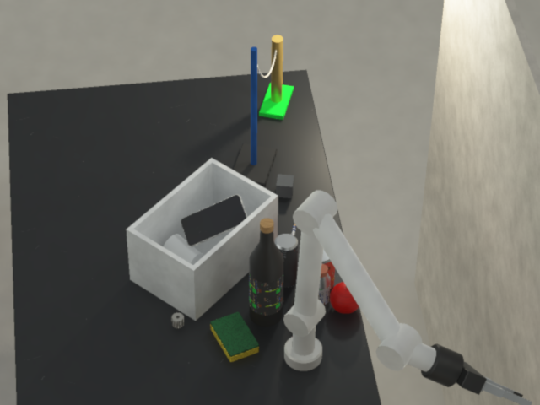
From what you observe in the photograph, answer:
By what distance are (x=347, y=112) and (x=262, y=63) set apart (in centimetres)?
38.1

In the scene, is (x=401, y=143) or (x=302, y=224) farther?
(x=401, y=143)

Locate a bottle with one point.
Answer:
(266, 278)

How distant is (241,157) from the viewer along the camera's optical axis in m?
4.14

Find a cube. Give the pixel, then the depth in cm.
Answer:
[284, 186], 403.2 cm

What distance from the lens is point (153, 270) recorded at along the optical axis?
12.381ft

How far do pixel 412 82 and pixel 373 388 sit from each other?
2.27 metres

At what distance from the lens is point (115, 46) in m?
5.86

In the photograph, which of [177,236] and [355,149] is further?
[355,149]

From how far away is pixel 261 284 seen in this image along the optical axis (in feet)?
12.04

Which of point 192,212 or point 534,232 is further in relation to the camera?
point 192,212

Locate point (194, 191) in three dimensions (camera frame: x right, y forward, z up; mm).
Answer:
(-177, 3896, 27)

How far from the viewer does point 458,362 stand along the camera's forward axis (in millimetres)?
3259

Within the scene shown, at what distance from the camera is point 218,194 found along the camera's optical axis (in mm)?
3960

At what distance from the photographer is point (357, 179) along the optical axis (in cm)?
540.3

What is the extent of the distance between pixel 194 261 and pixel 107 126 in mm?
569

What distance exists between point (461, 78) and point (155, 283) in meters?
0.97

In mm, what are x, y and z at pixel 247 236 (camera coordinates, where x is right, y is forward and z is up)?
(-51, 3796, -78)

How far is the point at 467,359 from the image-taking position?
4.40 metres
